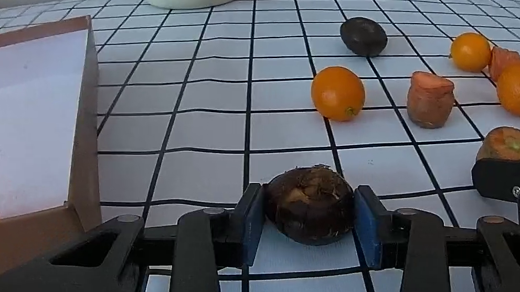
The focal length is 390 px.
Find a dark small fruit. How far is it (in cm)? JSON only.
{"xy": [364, 38], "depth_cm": 30.6}
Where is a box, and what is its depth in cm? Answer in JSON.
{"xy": [6, 108], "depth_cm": 22.2}
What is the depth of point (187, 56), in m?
0.310
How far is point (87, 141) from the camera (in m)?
0.168
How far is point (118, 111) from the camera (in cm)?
23.6
